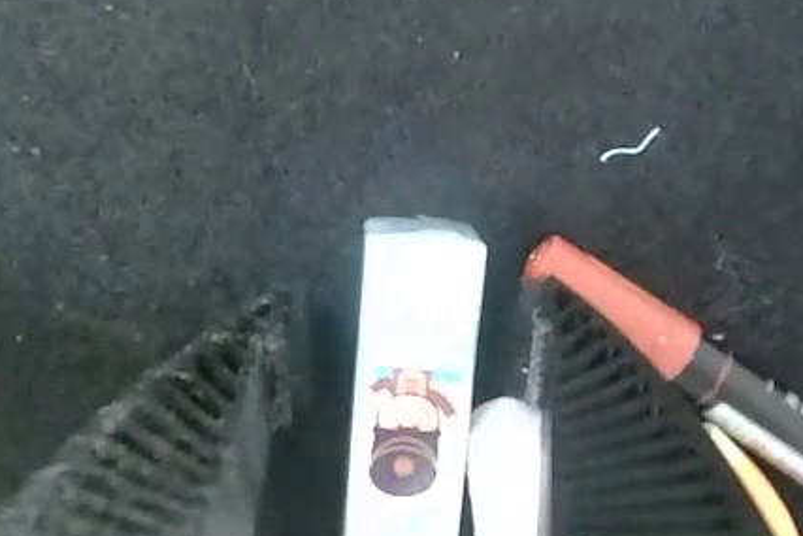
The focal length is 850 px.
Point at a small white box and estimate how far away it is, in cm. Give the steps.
Location: (425, 263)
Endpoints: (351, 433), (465, 442)
Size in pixels = √((465 − 351)² + (442 − 433)²) = 114 px
Physical size ≈ 1.5 cm
Depth = focal length × physical size / size in pixels = 850 × 1.5 / 114 = 11.2 cm
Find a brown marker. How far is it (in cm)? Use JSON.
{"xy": [777, 423], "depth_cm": 12.2}
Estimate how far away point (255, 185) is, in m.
0.123
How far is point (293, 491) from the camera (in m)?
0.131
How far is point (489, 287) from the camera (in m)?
0.126
